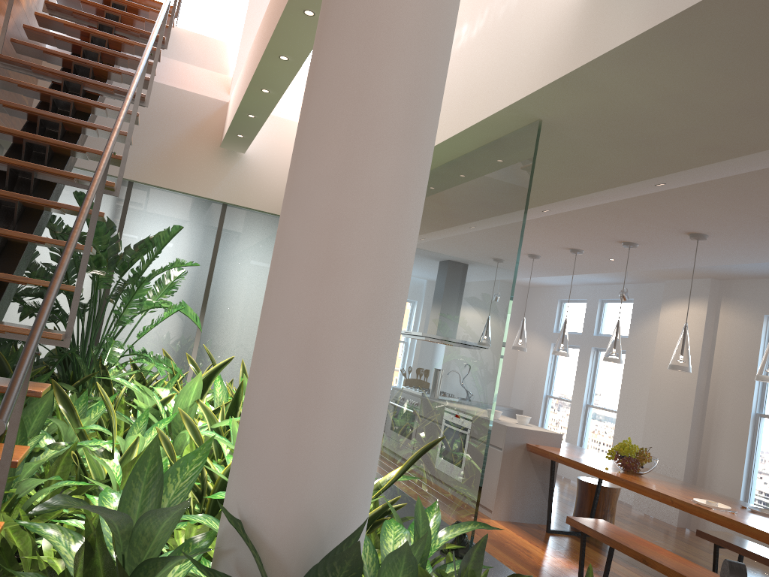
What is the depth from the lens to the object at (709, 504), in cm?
427.3
